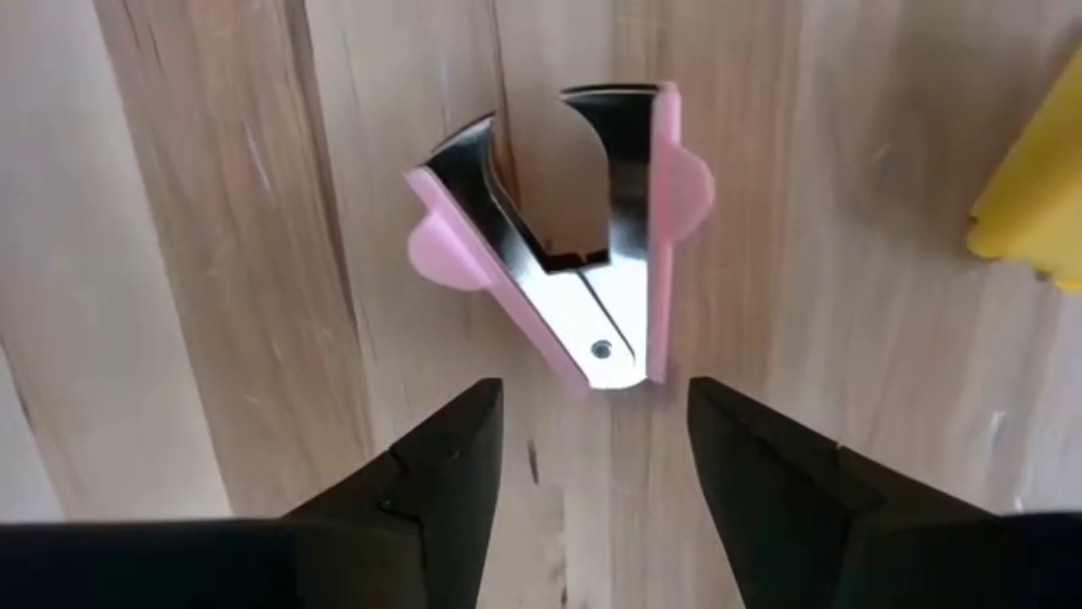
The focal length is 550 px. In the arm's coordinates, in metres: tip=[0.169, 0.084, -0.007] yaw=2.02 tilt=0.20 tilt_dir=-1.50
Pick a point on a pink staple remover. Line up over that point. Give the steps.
Pink staple remover: pixel (611, 310)
Spot straight below the gripper: (608, 381)
Gap right in the image ~ 0.001 m
Gap up in the image ~ 0.020 m
Image right, in the arm's axes = (cos(yaw), sin(yaw)) = (cos(2.02), sin(2.02)) = (-0.434, 0.901)
Image up, in the arm's axes = (-sin(yaw), cos(yaw)) = (-0.901, -0.434)
Move = gap right * image right + gap up * image up = 0.001 * (-0.434, 0.901) + 0.020 * (-0.901, -0.434) = (-0.018, -0.008) m
New position = tip + move = (0.169, 0.084) + (-0.018, -0.008) = (0.151, 0.076) m
Distance to move = sqrt((-0.018)**2 + (-0.008)**2) = 0.01970 m
Lined up before the move (within 0.02 m)? 0.01970 < 0.02, so yes
